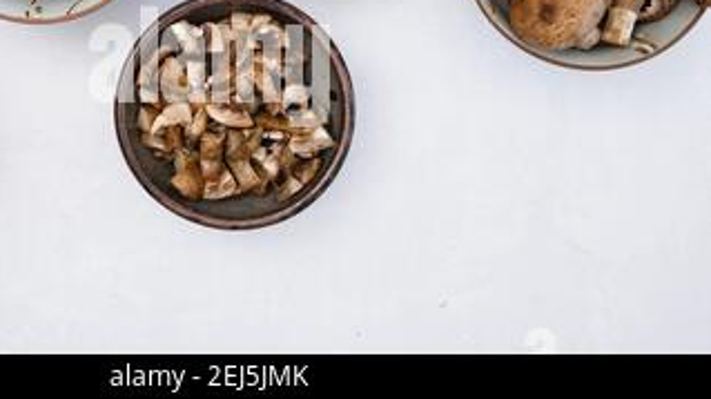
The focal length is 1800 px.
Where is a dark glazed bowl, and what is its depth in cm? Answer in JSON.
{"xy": [246, 203], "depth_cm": 107.9}
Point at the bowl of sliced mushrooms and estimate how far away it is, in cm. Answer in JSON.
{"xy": [235, 110], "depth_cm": 105.9}
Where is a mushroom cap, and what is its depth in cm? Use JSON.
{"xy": [560, 7], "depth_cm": 101.9}
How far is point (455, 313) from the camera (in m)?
1.124
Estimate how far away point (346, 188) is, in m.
1.118
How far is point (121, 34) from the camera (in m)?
1.108
